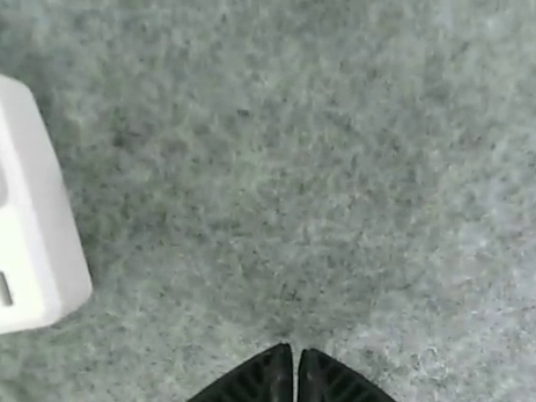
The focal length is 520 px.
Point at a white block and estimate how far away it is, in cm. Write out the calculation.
Pixel: (4, 231)
Edges: (24, 85), (24, 330)
Size in the image = 330 - 85 = 245 px
Real size ≈ 5.9 cm
Depth = focal length * real size / size in the image = 520 * 5.9 / 245 = 12.5 cm
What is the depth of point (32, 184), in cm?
12.1
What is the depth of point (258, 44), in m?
0.137
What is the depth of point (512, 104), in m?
0.148
